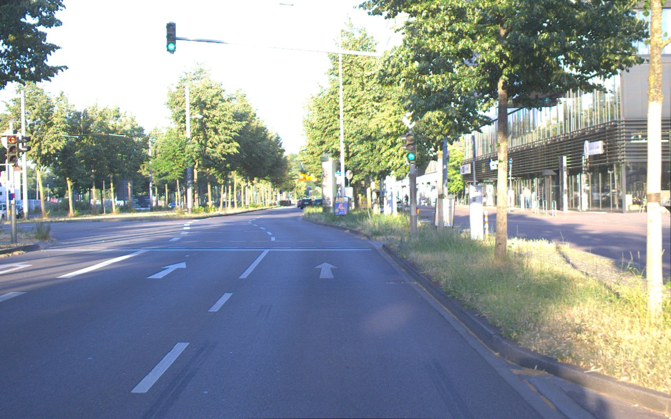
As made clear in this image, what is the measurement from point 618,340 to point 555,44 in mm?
9290

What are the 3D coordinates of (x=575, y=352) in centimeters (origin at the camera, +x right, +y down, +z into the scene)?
(205, 123, 1012)

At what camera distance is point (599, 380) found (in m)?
9.00

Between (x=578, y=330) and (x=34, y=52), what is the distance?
2393 centimetres

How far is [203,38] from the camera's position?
3436 centimetres

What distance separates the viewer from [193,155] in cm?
7644

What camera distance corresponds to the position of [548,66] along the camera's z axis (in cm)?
1993

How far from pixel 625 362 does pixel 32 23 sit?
23081mm

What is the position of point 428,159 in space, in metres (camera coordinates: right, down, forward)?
(3.16, -1.51, 39.54)

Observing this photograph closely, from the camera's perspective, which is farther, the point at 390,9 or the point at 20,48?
the point at 20,48

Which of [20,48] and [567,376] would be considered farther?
[20,48]

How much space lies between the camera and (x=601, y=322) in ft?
38.4

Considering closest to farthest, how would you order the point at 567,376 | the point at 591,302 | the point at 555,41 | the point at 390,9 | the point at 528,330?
the point at 567,376 < the point at 528,330 < the point at 591,302 < the point at 555,41 < the point at 390,9

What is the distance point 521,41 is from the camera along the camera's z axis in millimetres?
18689

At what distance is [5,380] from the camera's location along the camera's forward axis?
31.4 ft

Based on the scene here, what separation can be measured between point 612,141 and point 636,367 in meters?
58.6

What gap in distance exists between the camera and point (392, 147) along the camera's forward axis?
48293mm

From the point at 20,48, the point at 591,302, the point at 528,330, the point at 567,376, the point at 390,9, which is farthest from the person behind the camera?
the point at 20,48

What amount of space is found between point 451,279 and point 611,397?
361 inches

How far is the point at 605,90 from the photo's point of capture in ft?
65.8

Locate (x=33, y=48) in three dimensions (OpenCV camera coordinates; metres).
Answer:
(-7.79, -4.06, 31.06)

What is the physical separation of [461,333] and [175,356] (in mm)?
3360

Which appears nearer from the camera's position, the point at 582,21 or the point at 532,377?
the point at 532,377
